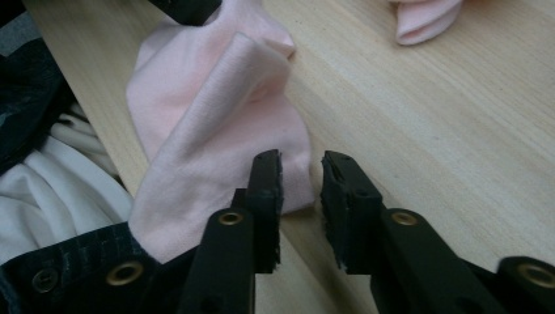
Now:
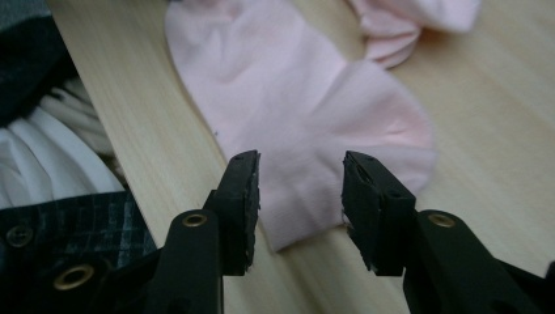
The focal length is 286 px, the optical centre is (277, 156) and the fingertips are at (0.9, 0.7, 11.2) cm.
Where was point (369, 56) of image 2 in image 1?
[403, 29]
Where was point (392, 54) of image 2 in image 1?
[433, 21]
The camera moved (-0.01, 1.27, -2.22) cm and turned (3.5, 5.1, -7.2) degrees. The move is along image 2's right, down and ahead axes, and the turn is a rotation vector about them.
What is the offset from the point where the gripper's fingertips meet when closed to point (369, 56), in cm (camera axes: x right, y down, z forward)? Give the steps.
Match in image 1: (403, 29)
Lens distortion: small
Without the rotation = (403, 29) rotated by (-3.5, -5.1, 7.2) degrees = (384, 68)
Shift in x = 384 - 369 = 15 px
Pixels from centre = 384 - 277 = 107 px
Depth = (focal length × move right - pixels from centre × move ahead) / shift = (286 × (-0.01) - 107 × (-2.22)) / 15 = (-2.86 - (-237.54)) / 15 = 234.68 / 15 = 15.6 cm
Right of the camera = (x - centre x) × depth / focal length = (369 - 277) × 15.6 / 286 = 5.0 cm
Down from the camera = (y - centre y) × depth / focal length = (56 - 156) × 15.6 / 286 = -5.5 cm
Offset = (right, down, depth) - fingertips = (5.0, -5.5, 15.6) - (0.9, 0.7, 11.2) = (4.1, -6.2, 4.4) cm
Between the fingers? no
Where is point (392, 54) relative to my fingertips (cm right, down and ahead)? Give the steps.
Match in image 1: (433, 21)
Lens distortion: small
Without the rotation = (433, 21) rotated by (-3.5, -5.1, 7.2) degrees = (412, 65)
Shift in x = 412 - 392 = 20 px
Pixels from centre = 412 - 277 = 135 px
Depth = (focal length × move right - pixels from centre × move ahead) / shift = (286 × (-0.01) - 135 × (-2.22)) / 20 = (-2.86 - (-299.7)) / 20 = 296.84 / 20 = 14.8 cm
Right of the camera = (x - centre x) × depth / focal length = (392 - 277) × 14.8 / 286 = 6.0 cm
Down from the camera = (y - centre y) × depth / focal length = (54 - 156) × 14.8 / 286 = -5.3 cm
Offset = (right, down, depth) - fingertips = (6.0, -5.3, 14.8) - (0.9, 0.7, 11.2) = (5.1, -6.0, 3.6) cm
Between the fingers? no
